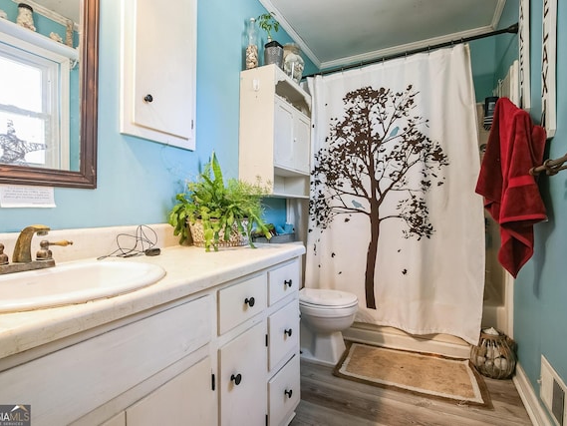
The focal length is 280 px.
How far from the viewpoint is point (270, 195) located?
5.78 feet

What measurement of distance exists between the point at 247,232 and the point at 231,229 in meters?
0.08

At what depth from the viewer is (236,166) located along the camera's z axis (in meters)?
1.85

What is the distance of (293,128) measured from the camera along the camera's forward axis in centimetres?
210

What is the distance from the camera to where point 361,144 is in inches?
88.1

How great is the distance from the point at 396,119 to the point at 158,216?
1795 millimetres

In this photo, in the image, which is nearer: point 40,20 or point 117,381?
point 117,381

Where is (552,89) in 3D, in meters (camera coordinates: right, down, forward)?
(1.13, -0.52, 1.19)

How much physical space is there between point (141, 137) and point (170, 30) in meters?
0.55

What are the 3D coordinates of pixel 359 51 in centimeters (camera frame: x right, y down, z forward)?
(74, -157, 276)

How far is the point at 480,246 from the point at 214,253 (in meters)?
1.77

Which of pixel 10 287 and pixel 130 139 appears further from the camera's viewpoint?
pixel 130 139

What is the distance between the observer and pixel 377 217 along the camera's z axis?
218 centimetres

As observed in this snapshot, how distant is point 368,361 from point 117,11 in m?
2.34

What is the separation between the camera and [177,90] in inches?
54.2

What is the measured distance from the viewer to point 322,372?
71.4 inches

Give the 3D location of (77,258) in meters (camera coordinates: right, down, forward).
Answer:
(-0.70, 0.15, 0.97)

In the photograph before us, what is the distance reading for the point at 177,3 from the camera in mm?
1370

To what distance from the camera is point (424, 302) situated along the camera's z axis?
2057 mm

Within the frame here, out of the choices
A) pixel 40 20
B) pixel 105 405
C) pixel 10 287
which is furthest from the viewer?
pixel 40 20

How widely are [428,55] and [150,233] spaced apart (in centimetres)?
219

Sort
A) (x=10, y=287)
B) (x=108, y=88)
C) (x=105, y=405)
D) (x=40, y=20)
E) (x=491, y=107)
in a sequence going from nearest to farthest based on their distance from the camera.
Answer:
1. (x=105, y=405)
2. (x=10, y=287)
3. (x=40, y=20)
4. (x=108, y=88)
5. (x=491, y=107)

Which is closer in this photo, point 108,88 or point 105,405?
point 105,405
